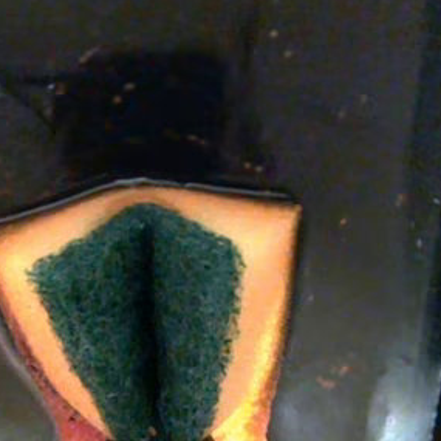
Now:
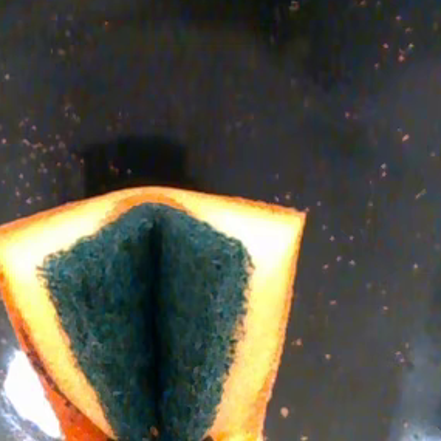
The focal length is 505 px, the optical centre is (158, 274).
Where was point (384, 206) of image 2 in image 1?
[290, 133]
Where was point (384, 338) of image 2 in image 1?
[316, 336]
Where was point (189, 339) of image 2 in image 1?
moved
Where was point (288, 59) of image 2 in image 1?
out of view
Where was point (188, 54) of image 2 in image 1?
out of view
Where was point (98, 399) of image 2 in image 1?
moved
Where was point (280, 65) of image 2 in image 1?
out of view
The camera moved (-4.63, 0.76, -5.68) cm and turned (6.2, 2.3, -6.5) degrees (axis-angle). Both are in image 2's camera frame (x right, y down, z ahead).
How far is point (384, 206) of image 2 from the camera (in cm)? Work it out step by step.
Same point in image 1: (290, 133)
Lens distortion: small
Without the rotation = (290, 133) rotated by (-6.2, -2.3, 6.5) degrees = (277, 205)
Disparity in x = 277 - 384 = -107 px
Pixels from centre = 277 - 158 = 119 px
Depth = (focal length · move right - pixels from centre · move ahead) / disparity = (505 · (-4.63) - 119 · (-5.68)) / (-107) = (-2338.15 - (-675.92)) / (-107) = -1662.23 / (-107) = 15.5 cm
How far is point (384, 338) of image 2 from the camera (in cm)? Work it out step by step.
Same point in image 1: (316, 336)
Lens distortion: small
Without the rotation = (316, 336) rotated by (-6.2, -2.3, 6.5) degrees = (286, 408)
Disparity in x = 286 - 384 = -98 px
Pixels from centre = 286 - 158 = 128 px
Depth = (focal length · move right - pixels from centre · move ahead) / disparity = (505 · (-4.63) - 128 · (-5.68)) / (-98) = (-2338.15 - (-727.04)) / (-98) = -1611.11 / (-98) = 16.4 cm
